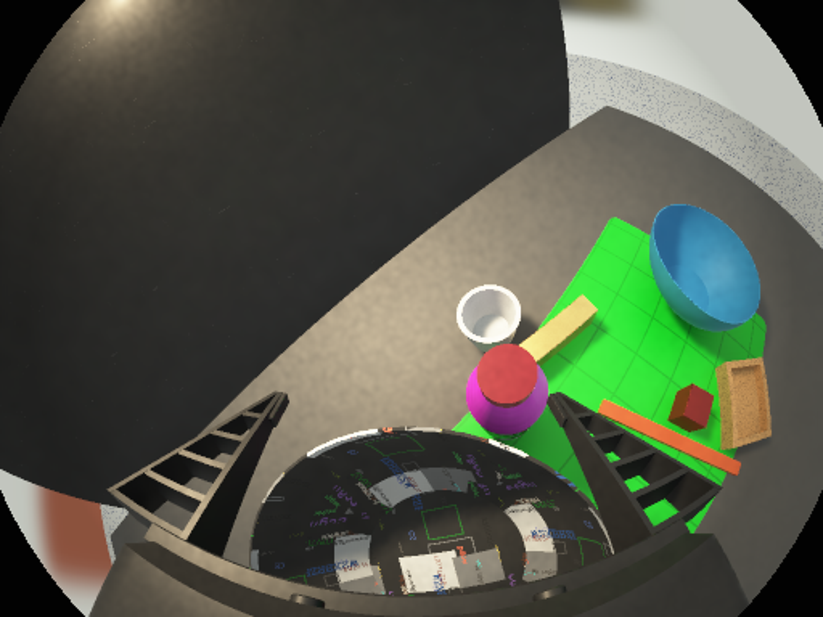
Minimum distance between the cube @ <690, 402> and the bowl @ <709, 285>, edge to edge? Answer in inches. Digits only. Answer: 2.1
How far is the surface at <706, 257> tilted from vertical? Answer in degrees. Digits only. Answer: 42
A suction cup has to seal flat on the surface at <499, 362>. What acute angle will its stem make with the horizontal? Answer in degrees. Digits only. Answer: 90
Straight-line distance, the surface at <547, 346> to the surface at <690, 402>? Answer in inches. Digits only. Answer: 6.1
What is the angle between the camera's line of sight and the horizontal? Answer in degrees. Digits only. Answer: 55
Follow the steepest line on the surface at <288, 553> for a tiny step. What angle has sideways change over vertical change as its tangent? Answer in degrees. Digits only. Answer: 16
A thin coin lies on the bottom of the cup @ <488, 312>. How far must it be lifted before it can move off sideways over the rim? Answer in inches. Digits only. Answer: 1.6
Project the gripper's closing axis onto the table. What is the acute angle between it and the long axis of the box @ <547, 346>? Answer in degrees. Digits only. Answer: 29
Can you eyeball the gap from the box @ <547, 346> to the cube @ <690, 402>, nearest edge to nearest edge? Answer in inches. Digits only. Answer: 4.8
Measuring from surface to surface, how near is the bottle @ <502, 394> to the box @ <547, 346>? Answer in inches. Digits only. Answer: 0.3
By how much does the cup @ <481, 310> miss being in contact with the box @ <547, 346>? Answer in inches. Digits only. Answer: 0.4
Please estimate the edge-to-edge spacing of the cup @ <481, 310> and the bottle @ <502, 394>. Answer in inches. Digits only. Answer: 1.2
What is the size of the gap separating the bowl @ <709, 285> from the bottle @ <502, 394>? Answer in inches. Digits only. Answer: 6.3
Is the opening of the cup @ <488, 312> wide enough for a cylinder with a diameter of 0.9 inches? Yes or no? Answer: yes
